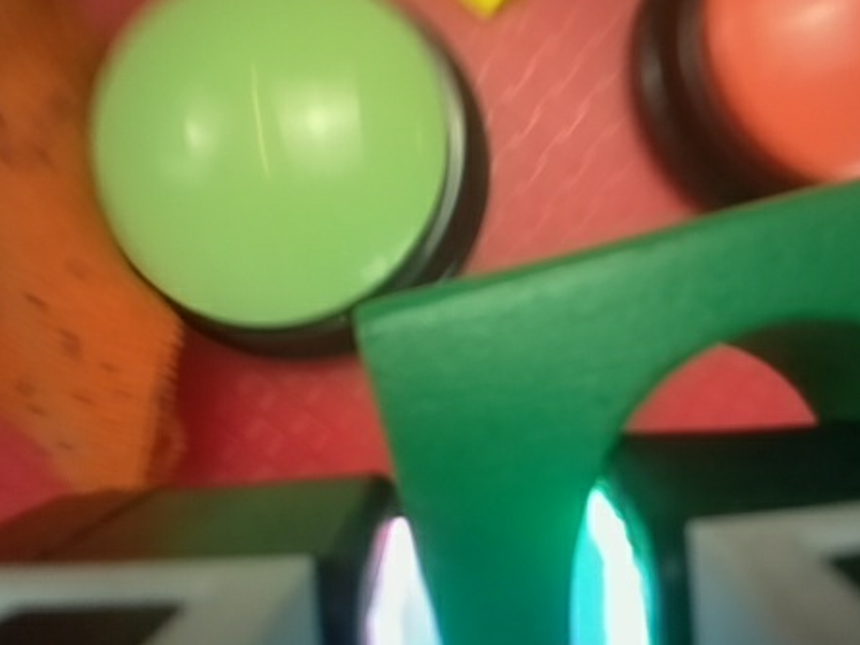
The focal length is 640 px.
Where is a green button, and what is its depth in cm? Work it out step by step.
Pixel: (269, 137)
Edge pixels: (132, 262), (411, 23)
Apparent size = √((411 - 132)² + (262 - 23)²) = 367 px
True size ≈ 7.0 cm
Depth = focal length · true size / apparent size = 640 · 7.0 / 367 = 12.2 cm
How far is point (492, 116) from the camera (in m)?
0.15
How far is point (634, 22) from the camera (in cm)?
15.2
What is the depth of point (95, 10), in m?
0.15
